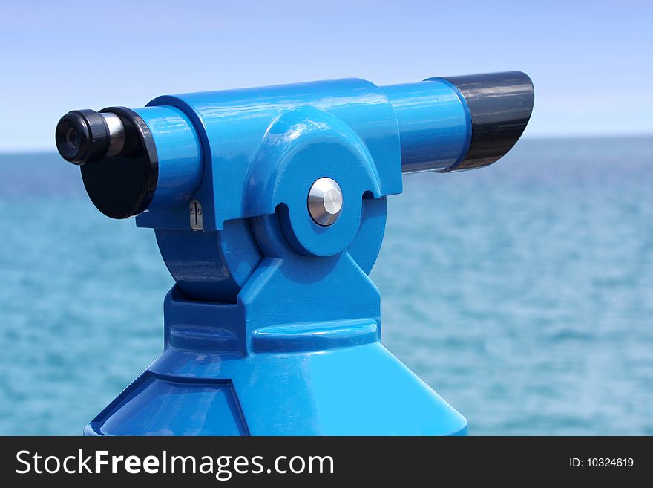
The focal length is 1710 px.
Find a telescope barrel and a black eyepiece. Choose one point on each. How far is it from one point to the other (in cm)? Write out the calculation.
Telescope barrel: at (244, 116), depth ≈ 172.4 cm
Black eyepiece: at (82, 137), depth ≈ 165.0 cm
Gap across the image ≈ 15.4 cm
Depth gap = 172.4 - 165.0 = 7.4 cm
Total distance = √(gap across the image² + depth gap²) = √(15.4² + 7.4²) = 17.1 cm
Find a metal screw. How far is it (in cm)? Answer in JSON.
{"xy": [325, 201], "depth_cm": 172.6}
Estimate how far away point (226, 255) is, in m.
1.719
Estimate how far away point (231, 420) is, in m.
1.700
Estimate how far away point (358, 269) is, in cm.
178.5
